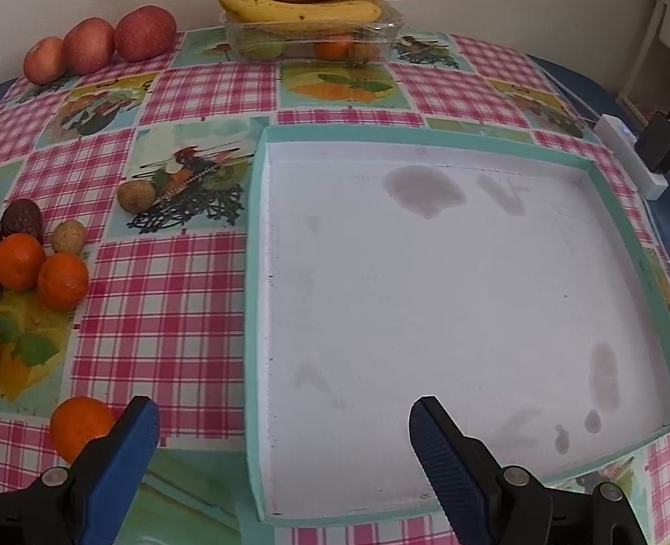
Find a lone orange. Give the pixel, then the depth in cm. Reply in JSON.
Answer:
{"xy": [80, 426], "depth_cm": 12.7}

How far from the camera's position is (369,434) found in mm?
167

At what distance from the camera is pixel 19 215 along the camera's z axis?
189 mm

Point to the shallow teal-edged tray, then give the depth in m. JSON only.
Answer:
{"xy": [254, 274], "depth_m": 0.182}

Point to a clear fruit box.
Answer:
(314, 46)

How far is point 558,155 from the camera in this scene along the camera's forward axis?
0.879ft

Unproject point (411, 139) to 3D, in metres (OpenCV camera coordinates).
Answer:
(0.058, -0.097, 0.257)

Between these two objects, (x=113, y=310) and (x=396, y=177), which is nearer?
(x=113, y=310)

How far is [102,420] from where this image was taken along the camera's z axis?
13.6 cm

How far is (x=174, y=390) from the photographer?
0.170m

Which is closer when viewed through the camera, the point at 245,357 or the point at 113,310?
the point at 245,357

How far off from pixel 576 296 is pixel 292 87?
29.1 centimetres

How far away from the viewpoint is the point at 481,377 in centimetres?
18.7

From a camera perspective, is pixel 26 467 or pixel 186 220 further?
pixel 186 220

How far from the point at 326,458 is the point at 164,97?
1.090ft

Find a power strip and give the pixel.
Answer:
[631,159]

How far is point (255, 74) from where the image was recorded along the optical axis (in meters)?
0.327

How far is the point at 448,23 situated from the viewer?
1.449 ft

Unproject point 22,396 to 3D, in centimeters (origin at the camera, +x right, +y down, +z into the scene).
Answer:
(-18.2, 7.1, 15.1)

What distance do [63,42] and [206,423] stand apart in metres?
0.490

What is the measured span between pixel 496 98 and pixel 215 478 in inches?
16.50
